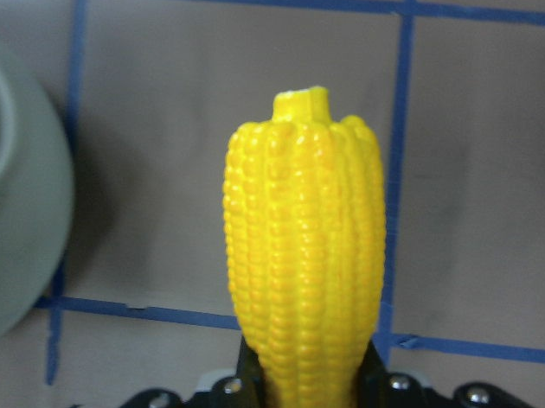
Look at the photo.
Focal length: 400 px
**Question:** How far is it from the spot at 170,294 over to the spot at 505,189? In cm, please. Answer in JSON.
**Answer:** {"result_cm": 25.3}

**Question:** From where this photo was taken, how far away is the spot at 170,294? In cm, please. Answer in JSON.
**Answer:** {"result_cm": 29.7}

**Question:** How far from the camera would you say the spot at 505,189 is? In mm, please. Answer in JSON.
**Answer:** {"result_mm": 284}

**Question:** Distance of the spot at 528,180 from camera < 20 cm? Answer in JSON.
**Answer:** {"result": false}

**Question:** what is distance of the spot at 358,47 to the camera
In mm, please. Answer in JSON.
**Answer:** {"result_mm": 289}

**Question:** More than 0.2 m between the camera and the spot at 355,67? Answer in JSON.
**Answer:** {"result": true}

